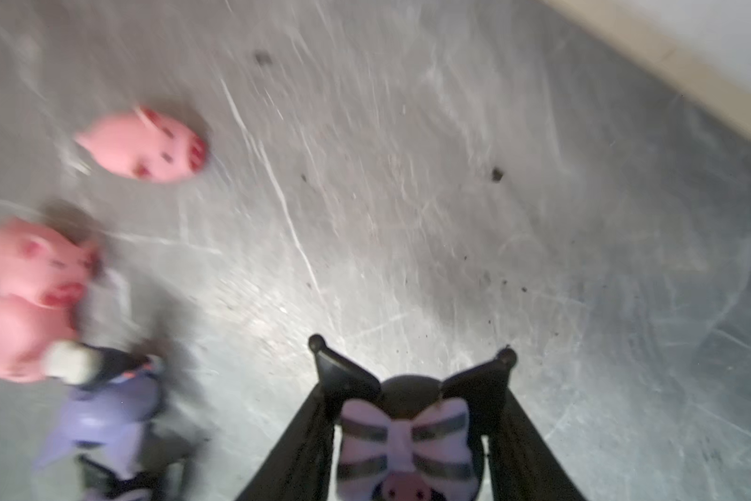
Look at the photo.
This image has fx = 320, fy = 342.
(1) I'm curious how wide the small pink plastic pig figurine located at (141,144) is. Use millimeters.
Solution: around 32 mm
